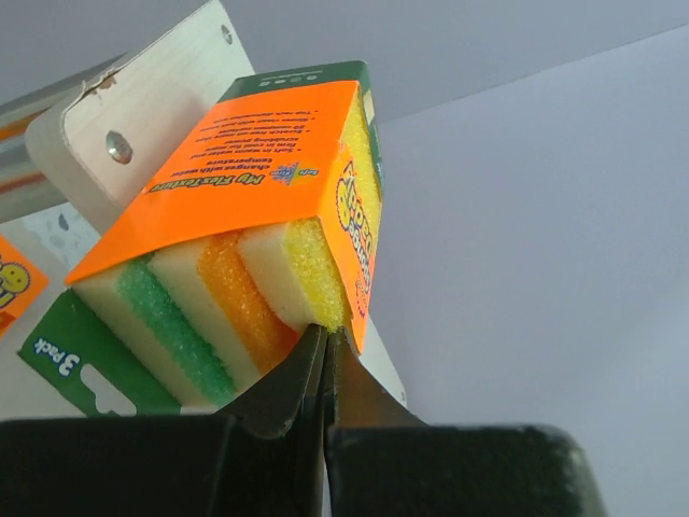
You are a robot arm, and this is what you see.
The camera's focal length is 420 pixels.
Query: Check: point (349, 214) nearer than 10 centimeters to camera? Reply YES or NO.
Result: NO.
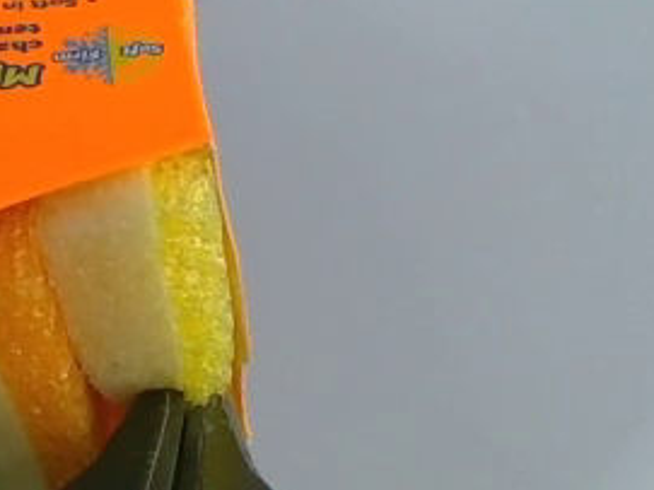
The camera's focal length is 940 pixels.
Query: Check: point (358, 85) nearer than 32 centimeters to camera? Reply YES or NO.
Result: NO.
